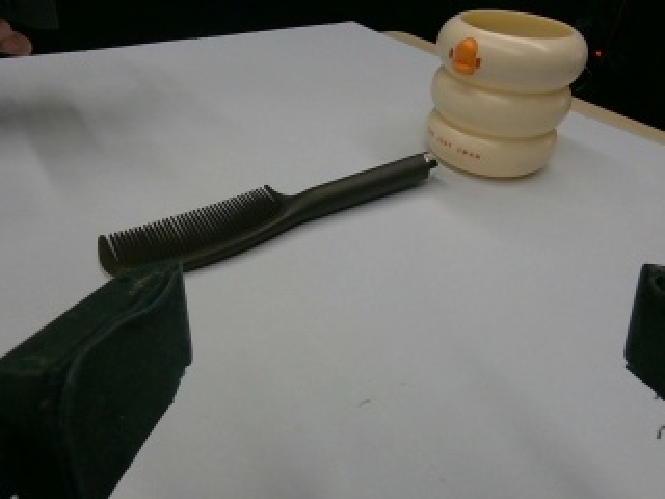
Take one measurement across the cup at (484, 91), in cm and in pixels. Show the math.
True span ≈ 9.8 cm
Opposite edges: (433, 84), (571, 104)
Span in the image = sqrt((571 - 433)^2 + (104 - 84)^2) = 139 px
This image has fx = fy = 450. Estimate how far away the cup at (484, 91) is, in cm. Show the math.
Depth = focal length * true span / span in the image = 450 * 9.8 / 139 = 31.7 cm
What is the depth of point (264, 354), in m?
0.20
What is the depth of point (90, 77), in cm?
45.4
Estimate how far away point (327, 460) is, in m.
0.17
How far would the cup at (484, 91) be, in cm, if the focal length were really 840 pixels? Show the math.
Depth = focal length * true span / span in the image = 840 * 9.8 / 139 = 59.2 cm
